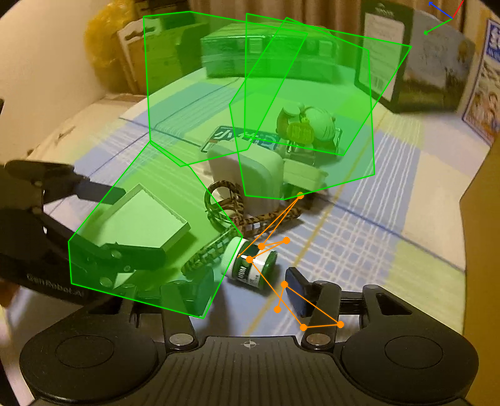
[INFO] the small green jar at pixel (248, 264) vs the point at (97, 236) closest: small green jar at pixel (248, 264)
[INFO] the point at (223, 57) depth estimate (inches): 15.5
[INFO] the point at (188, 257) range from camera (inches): 7.6
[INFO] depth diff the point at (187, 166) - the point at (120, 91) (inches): -37.5
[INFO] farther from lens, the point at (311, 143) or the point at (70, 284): point at (311, 143)
